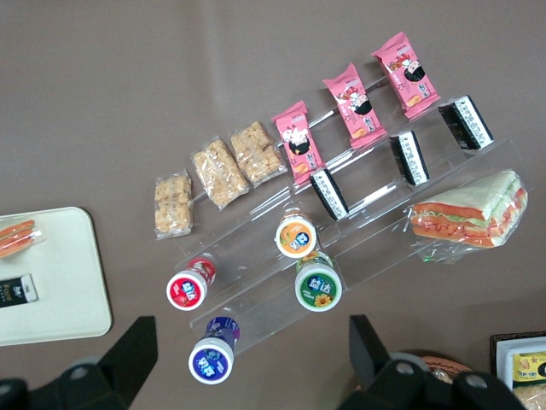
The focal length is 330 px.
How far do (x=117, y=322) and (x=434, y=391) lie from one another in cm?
70.6

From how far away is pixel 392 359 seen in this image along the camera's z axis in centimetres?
10.2

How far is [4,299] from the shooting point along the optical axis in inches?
25.09

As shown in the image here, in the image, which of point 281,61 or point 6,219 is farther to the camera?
point 6,219

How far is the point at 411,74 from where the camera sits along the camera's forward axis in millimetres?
505

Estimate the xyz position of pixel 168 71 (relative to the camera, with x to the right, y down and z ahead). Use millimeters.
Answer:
(-196, -243, 591)

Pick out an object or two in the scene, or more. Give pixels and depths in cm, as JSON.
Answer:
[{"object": "green gum", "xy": [318, 287], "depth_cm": 39.1}]

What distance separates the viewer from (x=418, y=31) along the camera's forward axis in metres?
0.556

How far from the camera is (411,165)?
0.450 metres

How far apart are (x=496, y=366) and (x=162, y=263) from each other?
659 millimetres

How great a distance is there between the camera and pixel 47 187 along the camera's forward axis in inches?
25.04

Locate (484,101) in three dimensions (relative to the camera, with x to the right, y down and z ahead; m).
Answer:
(0.359, -0.181, 0.564)

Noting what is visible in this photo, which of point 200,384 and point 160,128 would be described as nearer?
point 160,128

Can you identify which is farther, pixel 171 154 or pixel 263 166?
pixel 171 154

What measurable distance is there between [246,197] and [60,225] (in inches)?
14.83

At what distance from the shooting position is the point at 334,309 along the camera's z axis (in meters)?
0.635

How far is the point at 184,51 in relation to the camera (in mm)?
585

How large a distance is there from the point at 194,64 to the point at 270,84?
0.468 feet
